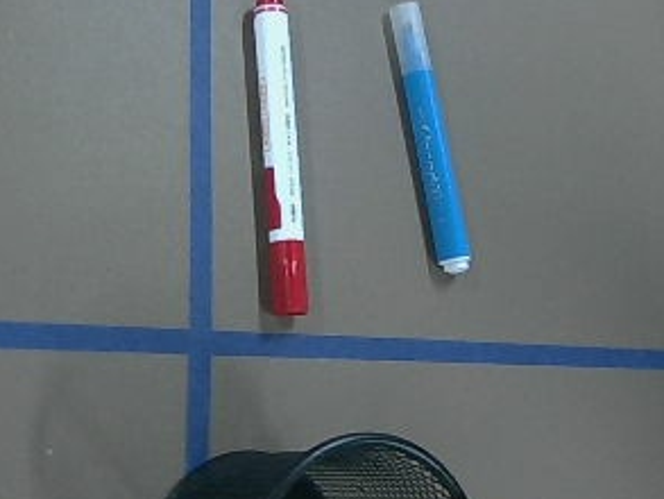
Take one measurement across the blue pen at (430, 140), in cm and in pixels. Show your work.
Actual span ≈ 13.4 cm
Endpoints: (403, 2), (457, 274)
Apparent span = sqrt((457 - 403)^2 + (274 - 2)^2) = 277 px
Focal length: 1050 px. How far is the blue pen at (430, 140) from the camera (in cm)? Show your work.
Depth = focal length * actual span / apparent span = 1050 * 13.4 / 277 = 50.8 cm
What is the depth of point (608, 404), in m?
0.522
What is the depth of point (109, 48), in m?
0.441
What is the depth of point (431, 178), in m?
0.495
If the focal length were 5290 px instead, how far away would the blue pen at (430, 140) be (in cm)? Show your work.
Depth = focal length * actual span / apparent span = 5290 * 13.4 / 277 = 255.9 cm
